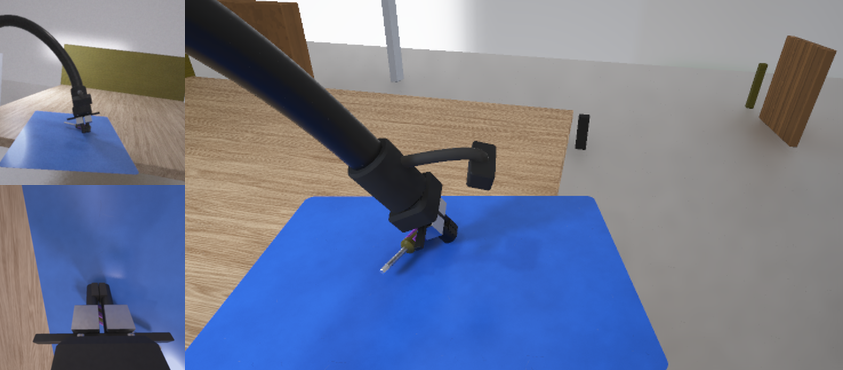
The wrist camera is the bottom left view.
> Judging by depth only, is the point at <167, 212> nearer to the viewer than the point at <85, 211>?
yes
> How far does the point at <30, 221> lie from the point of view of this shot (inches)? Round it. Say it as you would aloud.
five inches
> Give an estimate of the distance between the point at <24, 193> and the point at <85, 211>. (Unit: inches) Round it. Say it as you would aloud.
four inches
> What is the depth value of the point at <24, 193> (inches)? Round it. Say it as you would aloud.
five inches
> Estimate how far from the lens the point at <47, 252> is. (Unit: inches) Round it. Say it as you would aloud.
five inches
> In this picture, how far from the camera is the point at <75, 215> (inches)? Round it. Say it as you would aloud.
four inches
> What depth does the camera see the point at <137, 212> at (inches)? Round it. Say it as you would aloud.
three inches
